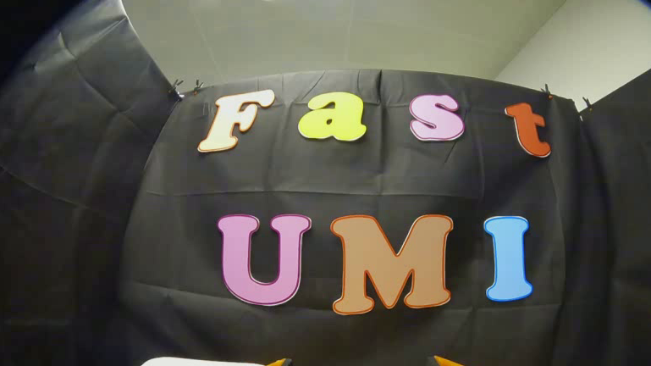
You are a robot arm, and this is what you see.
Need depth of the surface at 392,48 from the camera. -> It's about 169.2 centimetres away.
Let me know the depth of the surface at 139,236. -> It's 77.9 centimetres away.
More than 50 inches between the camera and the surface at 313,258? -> no
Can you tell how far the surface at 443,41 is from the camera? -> Roughly 148.5 centimetres from the viewpoint.
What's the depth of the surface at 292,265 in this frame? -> It's 69.8 centimetres away.
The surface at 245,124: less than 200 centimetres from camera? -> yes
